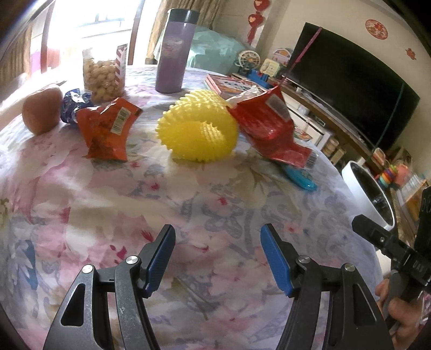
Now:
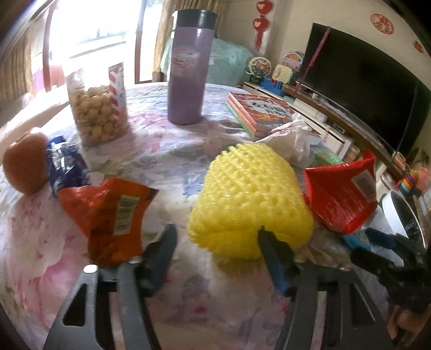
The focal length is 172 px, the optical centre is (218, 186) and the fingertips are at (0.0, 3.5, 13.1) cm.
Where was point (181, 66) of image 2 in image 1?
[168, 50]
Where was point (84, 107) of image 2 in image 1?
[94, 73]
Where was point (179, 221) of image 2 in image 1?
[153, 138]
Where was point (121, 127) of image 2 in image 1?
[119, 91]
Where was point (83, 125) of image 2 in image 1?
[92, 87]
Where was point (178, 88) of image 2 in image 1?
[164, 66]
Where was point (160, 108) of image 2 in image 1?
[150, 82]
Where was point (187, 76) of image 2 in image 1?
[172, 57]
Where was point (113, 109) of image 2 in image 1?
[115, 77]
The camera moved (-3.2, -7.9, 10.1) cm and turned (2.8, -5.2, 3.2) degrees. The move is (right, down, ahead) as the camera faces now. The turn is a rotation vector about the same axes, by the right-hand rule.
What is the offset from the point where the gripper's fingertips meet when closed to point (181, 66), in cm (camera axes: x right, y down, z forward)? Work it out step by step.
In image 1: (168, 50)
Lens distortion: too large to triangulate
Depth ≈ 19.2 cm
Right of the camera ≈ -5.2 cm
Down from the camera ≈ -16.6 cm
Offset = (right, down, depth) − fingertips = (-5.2, -16.6, 19.2) − (0.0, 3.5, 13.1) = (-5.2, -20.1, 6.1) cm
Between the fingers? no
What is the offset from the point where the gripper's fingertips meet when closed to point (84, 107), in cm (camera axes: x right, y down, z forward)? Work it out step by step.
In image 1: (94, 73)
Lens distortion: too large to triangulate
Depth ≈ 15.2 cm
Right of the camera ≈ -17.4 cm
Down from the camera ≈ -10.1 cm
Offset = (right, down, depth) − fingertips = (-17.4, -10.1, 15.2) − (0.0, 3.5, 13.1) = (-17.4, -13.6, 2.1) cm
Between the fingers? no
